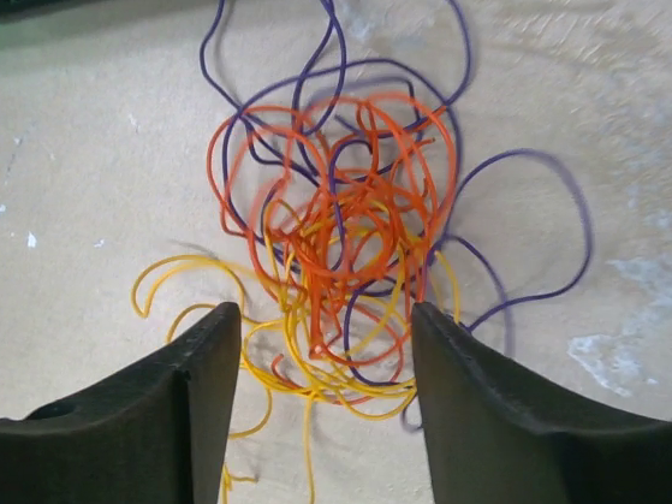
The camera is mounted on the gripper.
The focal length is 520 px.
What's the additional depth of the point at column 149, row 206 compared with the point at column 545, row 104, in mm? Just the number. 37
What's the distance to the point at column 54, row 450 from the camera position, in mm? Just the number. 49
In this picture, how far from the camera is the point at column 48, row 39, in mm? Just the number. 233
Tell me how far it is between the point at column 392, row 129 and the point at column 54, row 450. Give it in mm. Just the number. 185
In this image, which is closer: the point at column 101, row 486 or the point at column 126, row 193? point at column 101, row 486
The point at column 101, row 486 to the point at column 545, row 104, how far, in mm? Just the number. 198
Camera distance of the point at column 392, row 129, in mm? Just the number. 214
